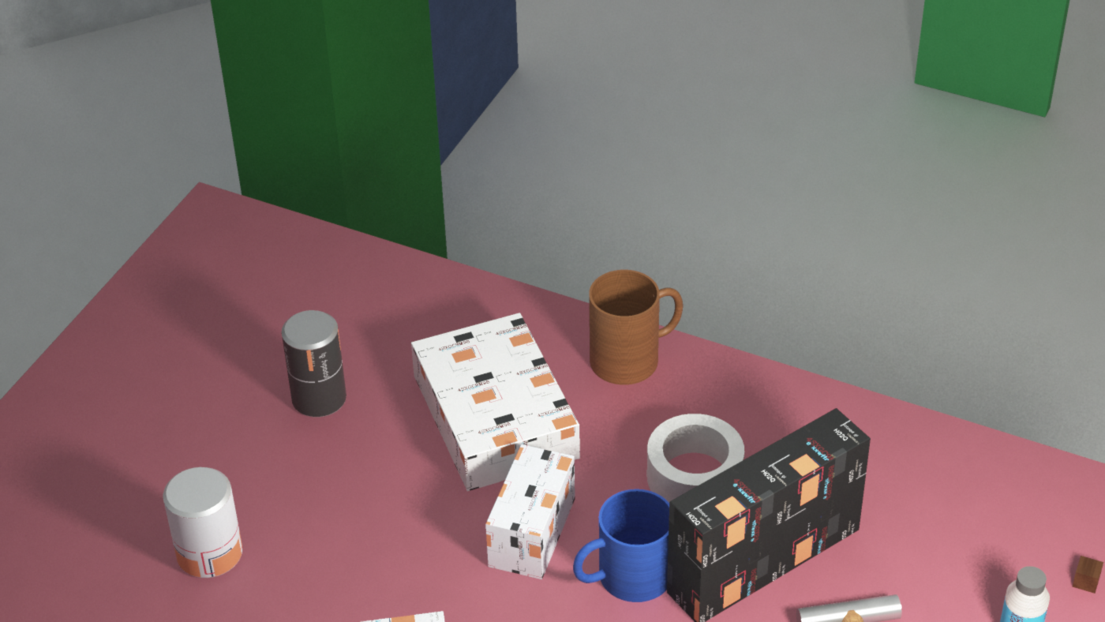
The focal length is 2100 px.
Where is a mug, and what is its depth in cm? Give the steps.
Location: (627, 561)
Edges: (619, 598), (622, 491)
Size in pixels = √((622 − 619)² + (598 − 491)²) = 107 px
True size ≈ 11.7 cm
Depth = focal length × true size / size in pixels = 2100 × 11.7 / 107 = 229.6 cm
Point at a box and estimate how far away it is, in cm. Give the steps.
Location: (530, 511)
Edges: (506, 570), (554, 451)
Size in pixels = √((554 − 506)² + (570 − 451)²) = 128 px
True size ≈ 14.3 cm
Depth = focal length × true size / size in pixels = 2100 × 14.3 / 128 = 234.6 cm
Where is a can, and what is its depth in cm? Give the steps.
Location: (203, 522)
Edges: (191, 468), (215, 576)
Size in pixels = √((215 − 191)² + (576 − 468)²) = 111 px
True size ≈ 12.6 cm
Depth = focal length × true size / size in pixels = 2100 × 12.6 / 111 = 238.4 cm
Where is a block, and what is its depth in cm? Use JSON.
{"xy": [1088, 574], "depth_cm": 228.6}
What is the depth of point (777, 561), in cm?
229.9
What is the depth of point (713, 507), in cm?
219.6
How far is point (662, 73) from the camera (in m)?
4.39
